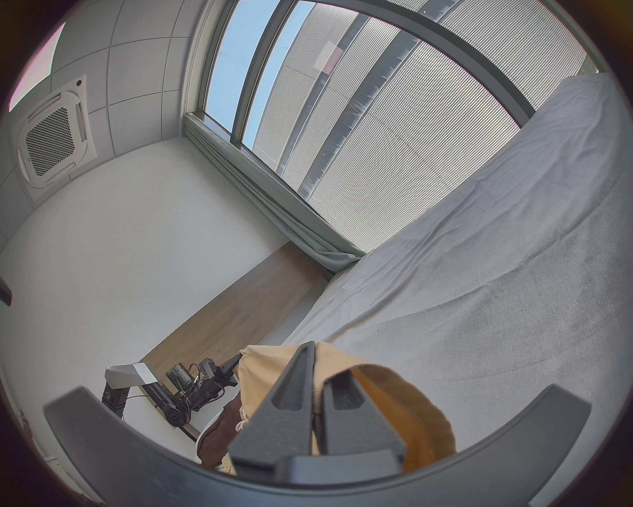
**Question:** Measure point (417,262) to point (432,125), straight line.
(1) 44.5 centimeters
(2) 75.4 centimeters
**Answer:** 2

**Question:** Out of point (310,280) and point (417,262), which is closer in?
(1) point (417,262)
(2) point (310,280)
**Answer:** 1

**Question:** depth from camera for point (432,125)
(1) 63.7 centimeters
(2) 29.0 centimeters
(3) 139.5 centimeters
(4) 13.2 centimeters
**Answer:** 1

